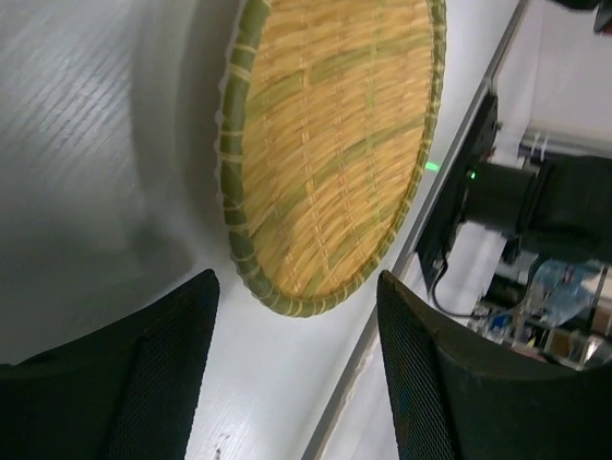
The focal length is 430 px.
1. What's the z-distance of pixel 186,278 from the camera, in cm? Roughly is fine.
15 centimeters
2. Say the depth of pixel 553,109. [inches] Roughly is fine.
26 inches
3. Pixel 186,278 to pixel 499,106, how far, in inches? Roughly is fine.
17 inches
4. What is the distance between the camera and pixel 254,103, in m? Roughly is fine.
0.14 meters
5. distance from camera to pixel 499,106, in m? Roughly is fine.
0.46 meters
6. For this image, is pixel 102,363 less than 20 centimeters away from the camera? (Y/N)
Y
